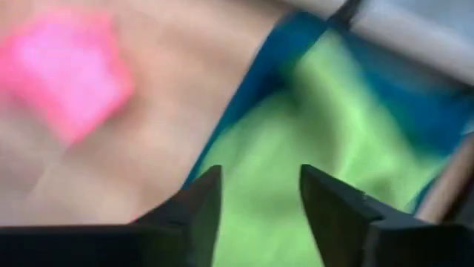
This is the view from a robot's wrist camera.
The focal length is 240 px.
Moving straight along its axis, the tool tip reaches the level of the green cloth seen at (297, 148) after 6.1 inches.
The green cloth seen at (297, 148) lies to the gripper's right.
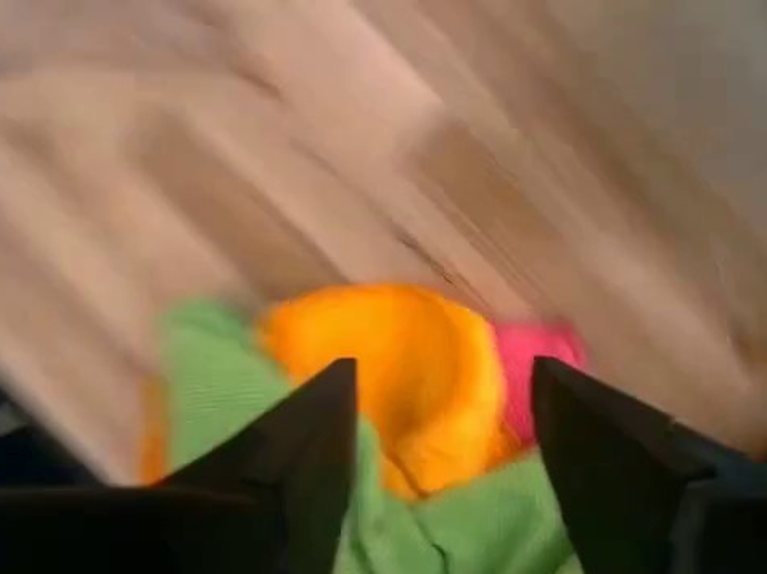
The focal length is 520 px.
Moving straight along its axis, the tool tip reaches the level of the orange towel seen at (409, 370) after 4.2 inches.
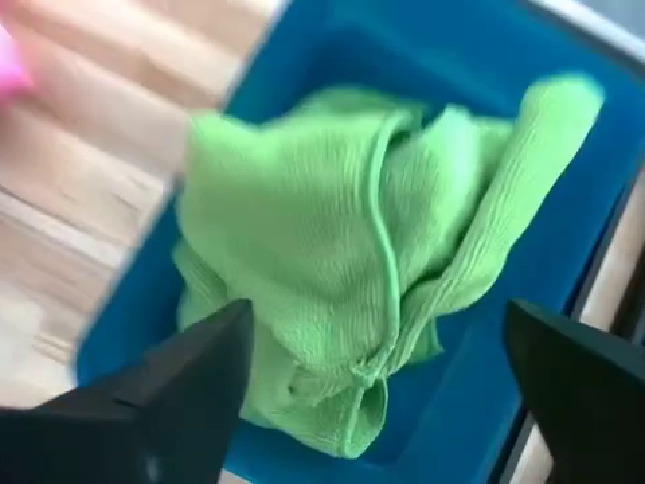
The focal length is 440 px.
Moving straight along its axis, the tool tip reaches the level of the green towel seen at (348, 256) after 2.0 inches.
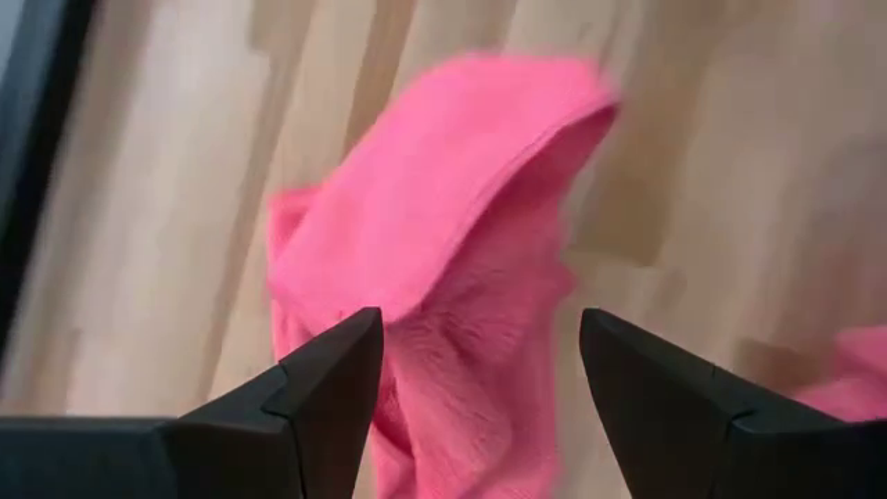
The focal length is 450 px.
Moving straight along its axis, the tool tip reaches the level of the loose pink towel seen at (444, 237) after 0.9 inches.
